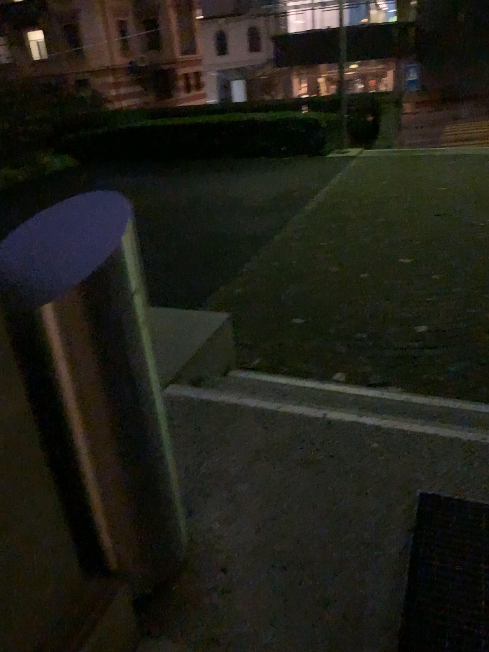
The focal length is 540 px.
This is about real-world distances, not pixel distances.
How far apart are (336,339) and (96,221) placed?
260 cm

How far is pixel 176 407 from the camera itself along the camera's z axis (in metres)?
2.35

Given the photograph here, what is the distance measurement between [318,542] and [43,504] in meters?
0.86

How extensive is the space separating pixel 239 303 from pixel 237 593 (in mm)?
2946

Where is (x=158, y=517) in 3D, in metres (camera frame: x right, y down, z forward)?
(-0.23, 0.53, 1.44)

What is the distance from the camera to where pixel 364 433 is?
2.06 meters

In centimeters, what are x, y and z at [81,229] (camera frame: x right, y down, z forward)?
(-37, -20, 123)

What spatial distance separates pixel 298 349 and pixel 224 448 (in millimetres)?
1565

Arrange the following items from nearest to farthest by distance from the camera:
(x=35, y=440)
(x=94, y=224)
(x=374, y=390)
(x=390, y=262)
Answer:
1. (x=35, y=440)
2. (x=94, y=224)
3. (x=374, y=390)
4. (x=390, y=262)

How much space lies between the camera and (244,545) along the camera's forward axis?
1632 millimetres

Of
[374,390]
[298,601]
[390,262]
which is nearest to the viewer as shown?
[298,601]

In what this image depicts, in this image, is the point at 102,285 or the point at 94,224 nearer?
the point at 102,285

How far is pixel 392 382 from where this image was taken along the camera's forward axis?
305cm

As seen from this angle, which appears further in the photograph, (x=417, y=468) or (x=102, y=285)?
(x=417, y=468)

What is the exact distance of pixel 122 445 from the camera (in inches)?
49.8

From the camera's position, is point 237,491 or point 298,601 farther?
point 237,491

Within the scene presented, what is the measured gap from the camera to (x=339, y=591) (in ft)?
4.78

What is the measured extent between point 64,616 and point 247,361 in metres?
2.27

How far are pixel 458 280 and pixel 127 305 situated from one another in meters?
3.76

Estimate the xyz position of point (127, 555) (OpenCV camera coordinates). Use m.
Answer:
(-0.29, 0.60, 1.37)

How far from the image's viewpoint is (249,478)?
1.89 metres

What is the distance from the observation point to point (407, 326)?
3719 millimetres

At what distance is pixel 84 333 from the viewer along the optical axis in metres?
1.12
